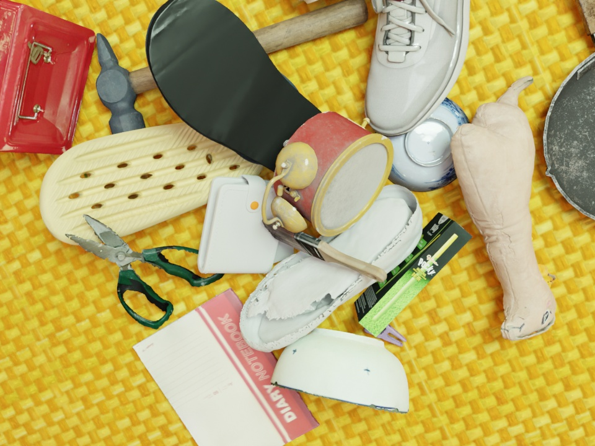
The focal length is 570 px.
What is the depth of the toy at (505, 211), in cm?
62.3
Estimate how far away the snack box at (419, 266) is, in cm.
64.1
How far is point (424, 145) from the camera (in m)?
0.61
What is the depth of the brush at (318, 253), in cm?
60.4
